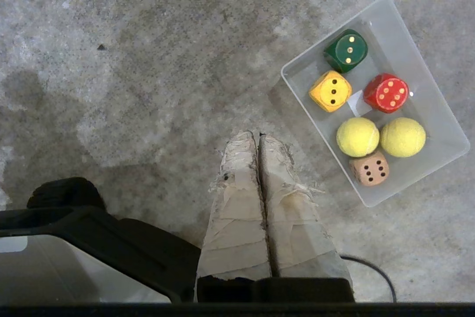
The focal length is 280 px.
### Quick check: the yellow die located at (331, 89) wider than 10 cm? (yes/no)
no

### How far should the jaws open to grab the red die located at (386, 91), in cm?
roughly 5.9 cm

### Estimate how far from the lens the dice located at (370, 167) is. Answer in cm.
roughly 45.9 cm

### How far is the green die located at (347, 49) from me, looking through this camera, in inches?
roughly 16.3 in

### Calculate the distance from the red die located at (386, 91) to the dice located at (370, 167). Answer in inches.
roughly 4.8 in

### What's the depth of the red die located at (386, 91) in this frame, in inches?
roughly 17.0 in

